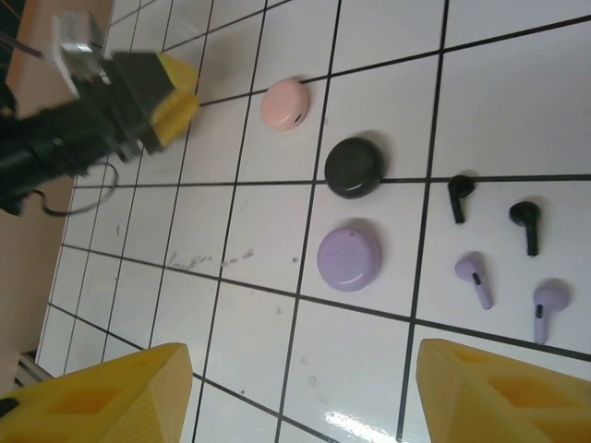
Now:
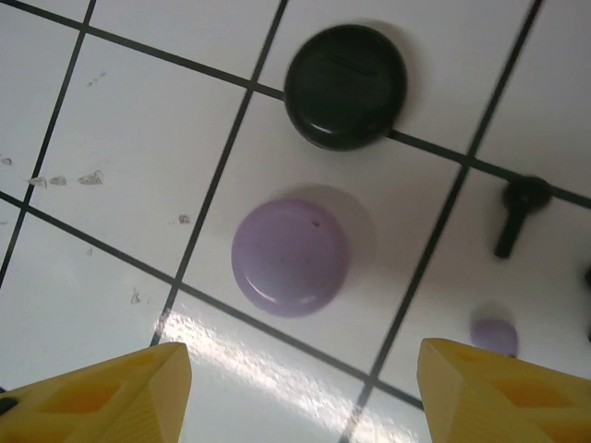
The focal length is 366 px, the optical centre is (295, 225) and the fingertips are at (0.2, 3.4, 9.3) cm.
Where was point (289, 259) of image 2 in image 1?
[343, 256]
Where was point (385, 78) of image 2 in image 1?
[367, 156]
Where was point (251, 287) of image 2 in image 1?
[331, 280]
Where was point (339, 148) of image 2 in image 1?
[357, 196]
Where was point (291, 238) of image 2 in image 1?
[342, 246]
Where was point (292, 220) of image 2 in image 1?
[340, 237]
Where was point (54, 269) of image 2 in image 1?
[237, 308]
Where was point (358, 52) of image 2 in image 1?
[351, 149]
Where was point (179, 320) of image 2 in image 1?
[302, 316]
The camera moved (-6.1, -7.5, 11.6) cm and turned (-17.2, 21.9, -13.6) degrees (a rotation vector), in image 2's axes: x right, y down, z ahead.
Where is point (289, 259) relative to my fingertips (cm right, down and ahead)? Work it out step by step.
Same point in image 1: (343, 256)
Lens distortion: small
With the camera's turn undone = (343, 256) rotated by (17.2, -21.9, 13.6) degrees = (205, 137)
Disparity in y = 137 − 259 = -122 px
Pixels from centre = 137 − 225 = -88 px
Depth = (focal length × move down − pixels from centre × move ahead) ÷ disparity = (366 × (-7.5) − (-88) × 11.6) ÷ (-122) = (-2745 − (-1020.8)) ÷ (-122) = -1724.2 ÷ (-122) = 14.1 cm
Right of the camera = (x − centre x) × depth ÷ focal length = (289 − 295) × 14.1 ÷ 366 = -0.2 cm
Down from the camera = (y − centre y) × depth ÷ focal length = (259 − 225) × 14.1 ÷ 366 = 1.3 cm
Offset = (right, down, depth) − fingertips = (-0.2, 1.3, 14.1) − (0.2, 3.4, 9.3) = (-0.4, -2.1, 4.8) cm
Would the fingertips close on that exact spot? no
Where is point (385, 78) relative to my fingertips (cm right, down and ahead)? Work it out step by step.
Same point in image 1: (367, 156)
Lens distortion: small
With the camera's turn undone = (367, 156) rotated by (17.2, -21.9, 13.6) degrees = (256, 37)
Disparity in x = 256 − 385 = -129 px
Pixels from centre = 256 − 295 = -39 px
Depth = (focal length × move right − pixels from centre × move ahead) ÷ disparity = (366 × (-6.1) − (-39) × 11.6) ÷ (-129) = (-2232.6 − (-452.4)) ÷ (-129) = -1780.2 ÷ (-129) = 13.8 cm
Right of the camera = (x − centre x) × depth ÷ focal length = (385 − 295) × 13.8 ÷ 366 = 3.4 cm
Down from the camera = (y − centre y) × depth ÷ focal length = (78 − 225) × 13.8 ÷ 366 = -5.5 cm
Offset = (right, down, depth) − fingertips = (3.4, -5.5, 13.8) − (0.2, 3.4, 9.3) = (3.2, -8.9, 4.5) cm
Would the fingertips close on that exact spot? no
